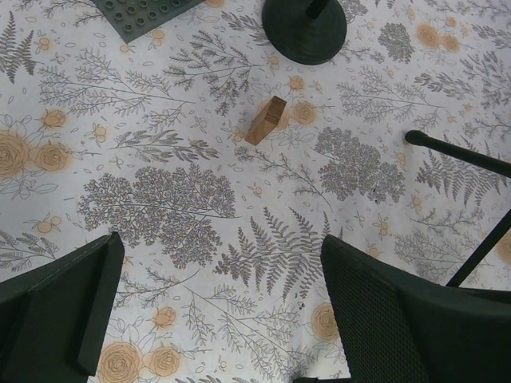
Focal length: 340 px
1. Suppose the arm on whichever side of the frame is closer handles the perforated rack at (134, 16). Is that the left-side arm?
Yes
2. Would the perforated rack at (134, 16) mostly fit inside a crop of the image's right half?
No
